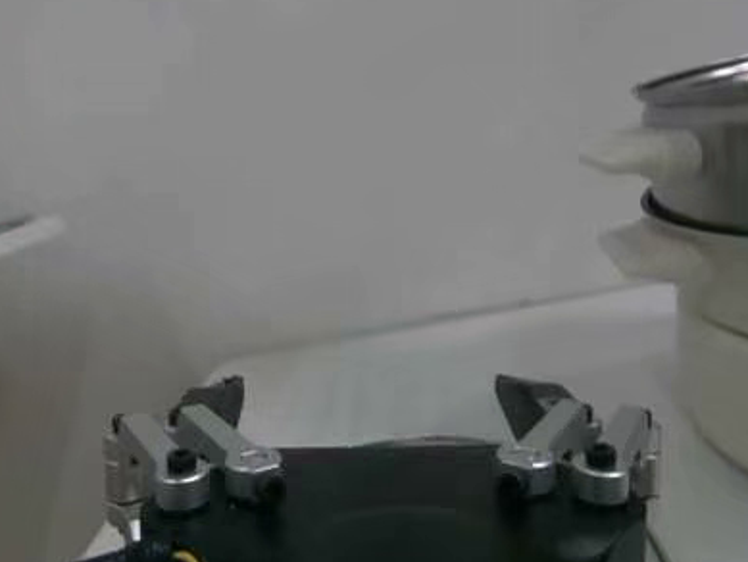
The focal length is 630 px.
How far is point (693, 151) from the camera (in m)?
0.314
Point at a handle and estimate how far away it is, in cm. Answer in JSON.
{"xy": [650, 256], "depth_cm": 34.9}
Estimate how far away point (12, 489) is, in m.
0.825
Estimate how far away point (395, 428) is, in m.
0.495
